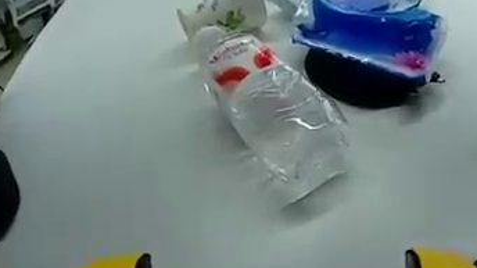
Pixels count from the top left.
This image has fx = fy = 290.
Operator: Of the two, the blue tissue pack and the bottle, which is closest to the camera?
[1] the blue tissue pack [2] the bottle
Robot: [2] the bottle
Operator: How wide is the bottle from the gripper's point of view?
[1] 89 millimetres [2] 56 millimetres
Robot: [2] 56 millimetres
